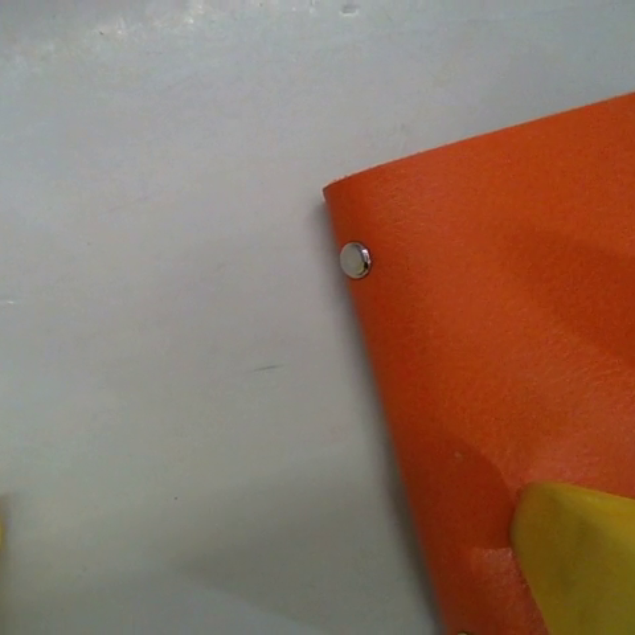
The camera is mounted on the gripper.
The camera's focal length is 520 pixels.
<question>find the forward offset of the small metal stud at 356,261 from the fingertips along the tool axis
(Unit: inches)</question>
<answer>0.7 inches.</answer>
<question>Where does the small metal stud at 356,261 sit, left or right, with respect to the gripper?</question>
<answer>Right.</answer>
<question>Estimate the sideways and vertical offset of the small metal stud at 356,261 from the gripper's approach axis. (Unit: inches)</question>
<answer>Right 0.7 inches, up 1.6 inches.</answer>
